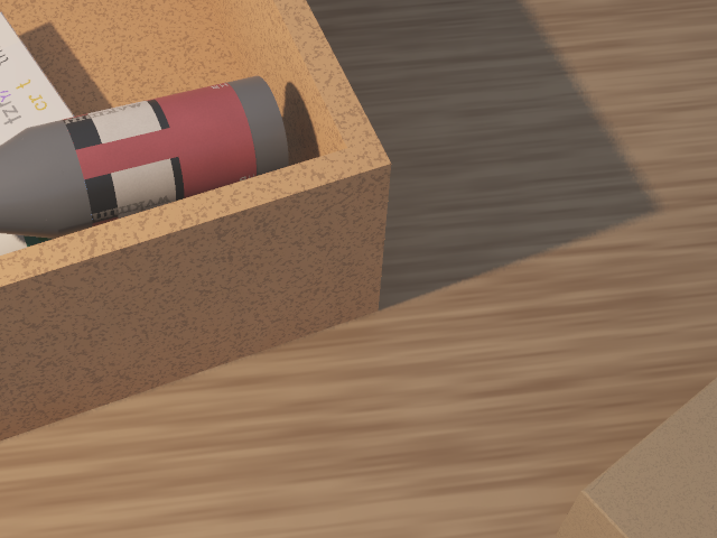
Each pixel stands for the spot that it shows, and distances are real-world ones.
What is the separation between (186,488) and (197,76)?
0.24 metres

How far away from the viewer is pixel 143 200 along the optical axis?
18.06 inches

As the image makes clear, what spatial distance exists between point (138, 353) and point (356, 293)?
4.13 inches

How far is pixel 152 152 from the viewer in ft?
1.48

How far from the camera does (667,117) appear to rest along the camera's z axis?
60.8 cm

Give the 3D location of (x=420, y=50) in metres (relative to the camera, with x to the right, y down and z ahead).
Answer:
(0.035, -0.124, 0.628)

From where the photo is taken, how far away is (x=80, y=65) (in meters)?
0.61

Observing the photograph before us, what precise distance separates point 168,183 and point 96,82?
0.573 ft

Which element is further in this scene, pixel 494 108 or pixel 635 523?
pixel 494 108

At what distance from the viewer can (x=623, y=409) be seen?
0.52 meters

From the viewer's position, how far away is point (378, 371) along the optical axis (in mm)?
522

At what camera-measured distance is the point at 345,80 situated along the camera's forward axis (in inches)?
18.05

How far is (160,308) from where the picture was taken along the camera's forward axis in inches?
18.06

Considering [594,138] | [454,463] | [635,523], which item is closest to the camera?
[635,523]

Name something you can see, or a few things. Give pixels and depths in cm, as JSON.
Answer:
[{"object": "bottle", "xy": [112, 164], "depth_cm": 44.7}]

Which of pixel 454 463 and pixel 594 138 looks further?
pixel 594 138

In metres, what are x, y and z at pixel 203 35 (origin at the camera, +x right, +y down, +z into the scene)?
(-0.088, -0.133, 0.626)

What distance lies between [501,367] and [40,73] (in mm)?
282
